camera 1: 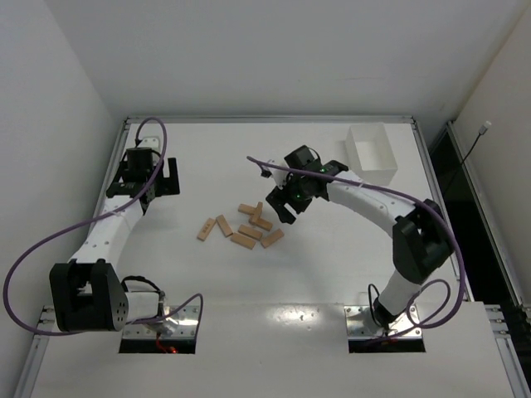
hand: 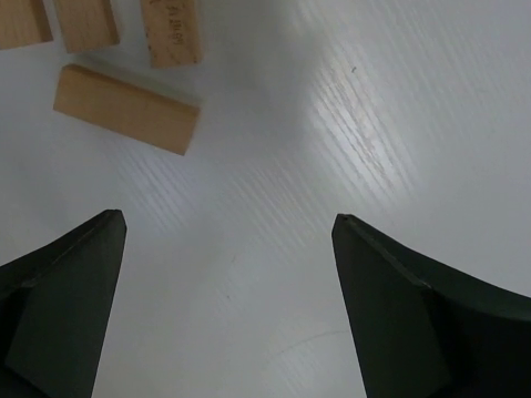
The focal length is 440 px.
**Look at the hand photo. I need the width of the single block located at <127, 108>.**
27 mm

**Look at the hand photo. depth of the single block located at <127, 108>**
232 mm

